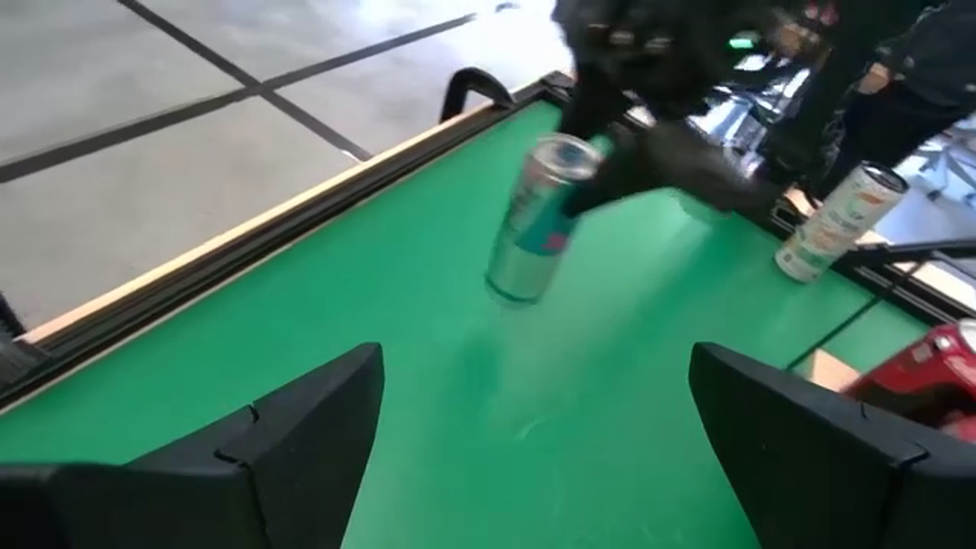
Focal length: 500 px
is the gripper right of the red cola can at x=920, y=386 No
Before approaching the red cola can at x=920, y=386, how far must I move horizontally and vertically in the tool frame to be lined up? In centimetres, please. Right 31.2 cm and down 14.6 cm
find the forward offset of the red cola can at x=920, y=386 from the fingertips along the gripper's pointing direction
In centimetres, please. ~22.3 cm
